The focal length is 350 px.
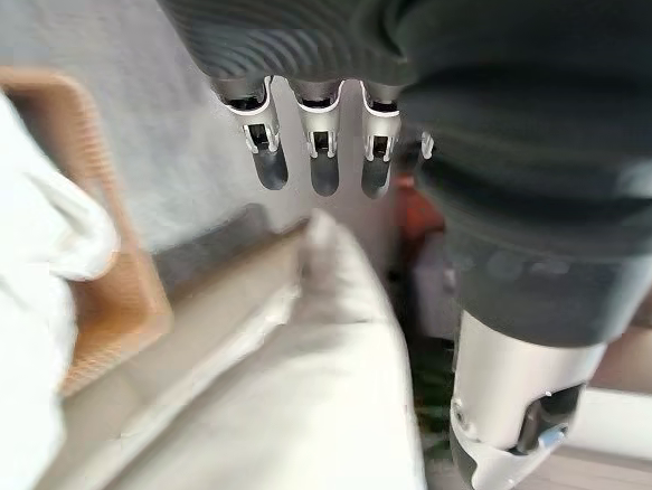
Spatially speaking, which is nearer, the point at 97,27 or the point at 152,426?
the point at 152,426

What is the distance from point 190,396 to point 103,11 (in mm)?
676

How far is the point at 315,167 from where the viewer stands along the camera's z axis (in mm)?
162

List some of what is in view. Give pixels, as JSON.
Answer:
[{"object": "basket", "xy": [102, 300]}]

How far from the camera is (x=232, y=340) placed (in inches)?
21.62

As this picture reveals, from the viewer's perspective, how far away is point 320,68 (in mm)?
77

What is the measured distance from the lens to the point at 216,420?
40.5cm

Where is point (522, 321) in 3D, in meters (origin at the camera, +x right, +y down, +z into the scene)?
(0.052, 0.020, 0.088)

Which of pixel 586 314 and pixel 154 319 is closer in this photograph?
pixel 586 314

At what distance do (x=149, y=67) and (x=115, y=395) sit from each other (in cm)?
62.1

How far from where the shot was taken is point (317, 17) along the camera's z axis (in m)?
0.06

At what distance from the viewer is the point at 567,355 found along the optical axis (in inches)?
3.49

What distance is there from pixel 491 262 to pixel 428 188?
23 mm

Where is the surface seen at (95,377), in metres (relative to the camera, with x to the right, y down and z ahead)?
(-0.252, 0.147, 0.396)

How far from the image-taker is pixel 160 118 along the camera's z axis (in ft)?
2.44

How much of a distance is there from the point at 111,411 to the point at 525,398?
0.43m

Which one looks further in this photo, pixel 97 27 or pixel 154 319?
pixel 97 27

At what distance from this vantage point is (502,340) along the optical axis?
0.10 m
